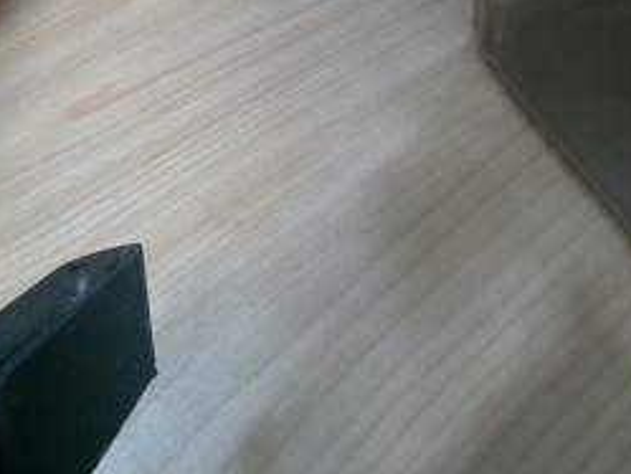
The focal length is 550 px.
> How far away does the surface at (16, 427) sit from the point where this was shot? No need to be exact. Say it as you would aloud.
six centimetres
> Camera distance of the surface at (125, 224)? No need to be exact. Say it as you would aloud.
sixteen centimetres
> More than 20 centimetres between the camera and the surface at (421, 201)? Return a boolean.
false
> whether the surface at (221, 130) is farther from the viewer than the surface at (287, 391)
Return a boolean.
true
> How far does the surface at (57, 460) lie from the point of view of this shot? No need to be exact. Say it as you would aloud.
seven centimetres
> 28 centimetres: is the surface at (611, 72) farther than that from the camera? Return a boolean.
false
